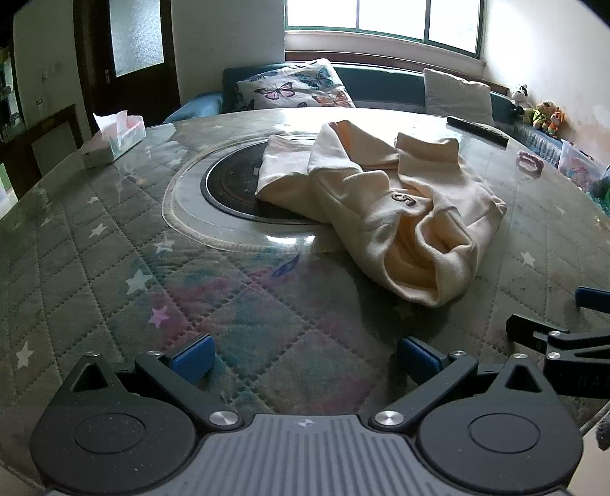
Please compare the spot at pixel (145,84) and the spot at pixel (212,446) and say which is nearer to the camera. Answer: The spot at pixel (212,446)
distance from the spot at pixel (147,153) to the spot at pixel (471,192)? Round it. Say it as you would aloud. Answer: Forty-eight centimetres
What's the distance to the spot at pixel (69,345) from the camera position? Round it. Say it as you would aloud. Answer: Fourteen centimetres
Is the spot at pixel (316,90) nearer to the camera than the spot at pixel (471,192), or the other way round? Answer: The spot at pixel (471,192)
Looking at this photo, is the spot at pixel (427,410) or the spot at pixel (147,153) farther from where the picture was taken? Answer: The spot at pixel (147,153)
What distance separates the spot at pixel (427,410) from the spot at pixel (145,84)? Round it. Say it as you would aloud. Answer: Two hundred forty-five centimetres
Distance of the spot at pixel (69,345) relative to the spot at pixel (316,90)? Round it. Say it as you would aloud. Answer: One hundred sixty-four centimetres
